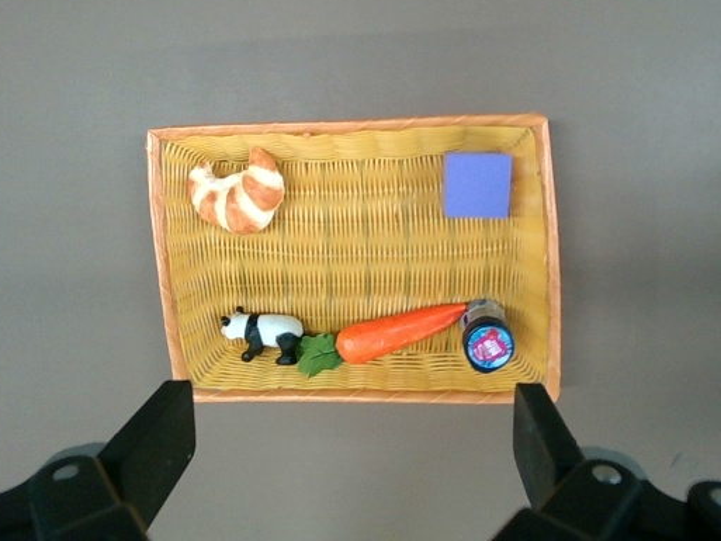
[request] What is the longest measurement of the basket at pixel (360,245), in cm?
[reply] around 40 cm
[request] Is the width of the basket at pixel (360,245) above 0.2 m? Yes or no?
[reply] yes
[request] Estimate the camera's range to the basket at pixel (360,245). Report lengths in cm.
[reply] Maybe 59 cm.
